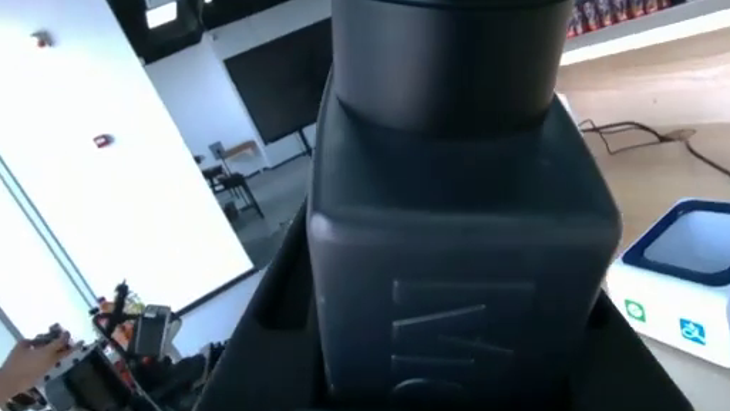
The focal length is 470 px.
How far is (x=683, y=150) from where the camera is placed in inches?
24.11

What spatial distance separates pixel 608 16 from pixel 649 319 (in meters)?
2.013

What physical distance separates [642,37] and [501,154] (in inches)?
28.81

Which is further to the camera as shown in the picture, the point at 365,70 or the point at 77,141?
the point at 77,141

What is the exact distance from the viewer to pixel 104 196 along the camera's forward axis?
111.24 inches

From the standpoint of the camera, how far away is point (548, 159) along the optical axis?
60 millimetres

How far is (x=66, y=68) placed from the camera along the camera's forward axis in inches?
105.76

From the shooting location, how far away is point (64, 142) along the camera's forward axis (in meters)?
2.723

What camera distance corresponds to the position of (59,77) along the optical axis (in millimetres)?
2679

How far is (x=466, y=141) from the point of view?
0.063 metres

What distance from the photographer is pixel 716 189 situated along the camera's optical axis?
0.500 metres

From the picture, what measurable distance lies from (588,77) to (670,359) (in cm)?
59.7

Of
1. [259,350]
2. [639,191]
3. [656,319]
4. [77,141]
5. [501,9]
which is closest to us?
[501,9]

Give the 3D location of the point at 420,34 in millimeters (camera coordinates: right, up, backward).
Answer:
(7, 21, -56)

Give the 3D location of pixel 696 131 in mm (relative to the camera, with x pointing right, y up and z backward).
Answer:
(474, 106, -640)

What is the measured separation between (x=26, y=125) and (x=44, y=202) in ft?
1.430

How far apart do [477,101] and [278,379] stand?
0.163ft

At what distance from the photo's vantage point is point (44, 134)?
2682mm

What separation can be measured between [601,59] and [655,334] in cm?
55.9

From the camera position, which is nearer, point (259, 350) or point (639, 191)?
point (259, 350)

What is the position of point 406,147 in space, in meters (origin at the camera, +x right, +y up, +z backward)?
(0.006, 0.008, -0.062)

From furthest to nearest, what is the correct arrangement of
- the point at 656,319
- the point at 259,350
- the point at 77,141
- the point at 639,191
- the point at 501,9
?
1. the point at 77,141
2. the point at 639,191
3. the point at 656,319
4. the point at 259,350
5. the point at 501,9

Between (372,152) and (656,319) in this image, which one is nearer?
(372,152)
